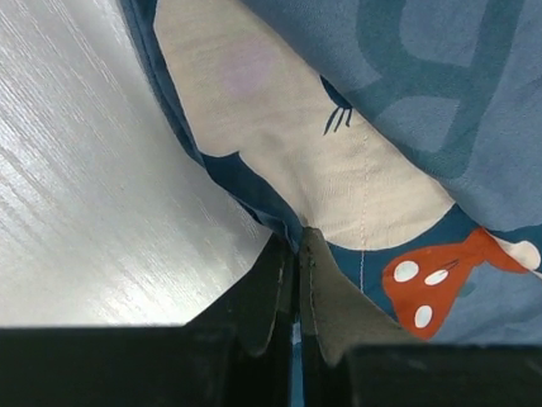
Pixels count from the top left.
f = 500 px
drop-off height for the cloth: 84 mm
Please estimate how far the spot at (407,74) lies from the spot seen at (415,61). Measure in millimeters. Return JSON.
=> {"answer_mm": 4}
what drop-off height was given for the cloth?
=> 84 mm
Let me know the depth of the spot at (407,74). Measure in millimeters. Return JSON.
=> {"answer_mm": 116}
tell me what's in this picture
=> a dark gripper is pinching the edge of a blue cloth with a cartoon-style print in beige and orange, lying on a pale surface with a wood-like grain.
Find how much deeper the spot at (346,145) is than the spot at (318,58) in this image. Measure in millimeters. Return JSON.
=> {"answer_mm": 20}
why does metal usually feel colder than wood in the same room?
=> metal conducts heat away from your hand faster than wood does.
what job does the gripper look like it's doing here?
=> grabbing or folding a cloth
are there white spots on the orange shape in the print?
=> yes, the orange shape has white spots on it.
